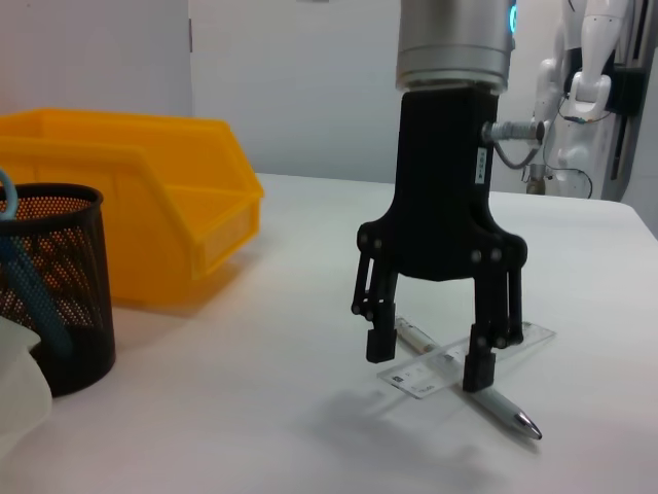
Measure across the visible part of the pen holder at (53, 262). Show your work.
Actual size ≈ 12.7 cm
Edges: (45, 184), (62, 394)
Size in the image = √((62 − 45)² + (394 − 184)²) = 211 px
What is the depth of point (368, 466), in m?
0.30
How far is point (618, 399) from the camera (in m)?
0.36
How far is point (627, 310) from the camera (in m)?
0.48
